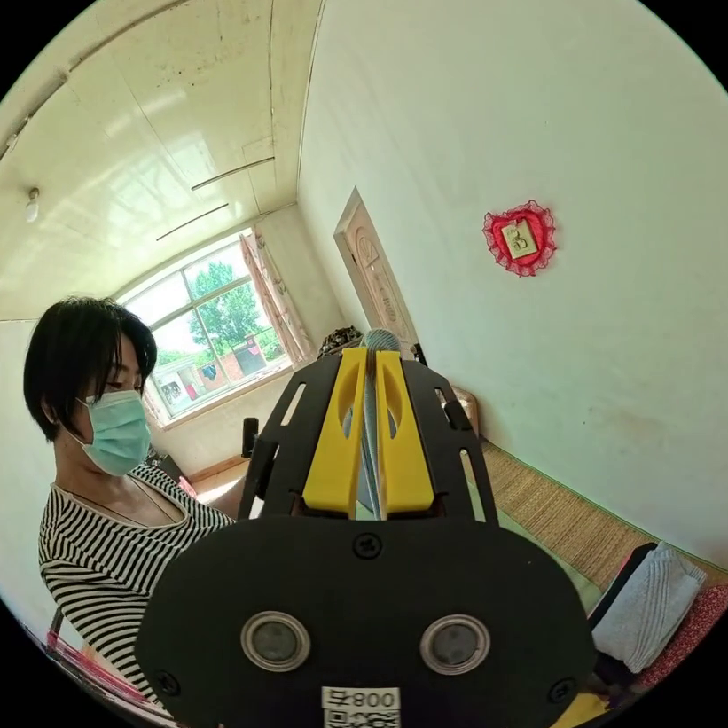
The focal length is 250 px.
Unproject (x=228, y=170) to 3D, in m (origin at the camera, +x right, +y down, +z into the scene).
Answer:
(-1.436, -2.015, 1.878)

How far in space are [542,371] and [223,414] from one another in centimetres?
407.9

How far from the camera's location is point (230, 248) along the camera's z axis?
3352 millimetres

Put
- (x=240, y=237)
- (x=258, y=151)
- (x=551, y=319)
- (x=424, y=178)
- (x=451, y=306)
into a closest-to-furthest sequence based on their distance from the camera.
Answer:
1. (x=551, y=319)
2. (x=424, y=178)
3. (x=451, y=306)
4. (x=258, y=151)
5. (x=240, y=237)

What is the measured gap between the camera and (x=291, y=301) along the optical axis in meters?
3.422

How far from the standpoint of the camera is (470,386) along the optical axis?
1381 millimetres

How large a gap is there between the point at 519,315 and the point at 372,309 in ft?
6.395

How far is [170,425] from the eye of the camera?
330.8 centimetres

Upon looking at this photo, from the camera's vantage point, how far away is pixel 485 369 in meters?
1.183

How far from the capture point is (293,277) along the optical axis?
3.404m

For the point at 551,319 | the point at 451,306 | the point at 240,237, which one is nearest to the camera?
the point at 551,319

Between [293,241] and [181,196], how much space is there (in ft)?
5.666

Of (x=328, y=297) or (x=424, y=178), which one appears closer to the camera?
(x=424, y=178)

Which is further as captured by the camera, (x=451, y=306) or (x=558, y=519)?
(x=451, y=306)

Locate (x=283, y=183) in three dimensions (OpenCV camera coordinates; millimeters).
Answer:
(-1062, -2342, 2615)

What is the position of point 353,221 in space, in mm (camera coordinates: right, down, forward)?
(-99, -1315, 2052)

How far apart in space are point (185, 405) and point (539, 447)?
4.619 meters

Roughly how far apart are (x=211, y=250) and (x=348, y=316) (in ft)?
8.281

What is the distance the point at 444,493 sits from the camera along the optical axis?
2.42 inches

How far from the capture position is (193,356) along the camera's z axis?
3488 mm

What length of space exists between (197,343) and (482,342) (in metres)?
4.069

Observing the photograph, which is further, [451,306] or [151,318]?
[151,318]

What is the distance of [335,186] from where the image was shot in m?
1.841
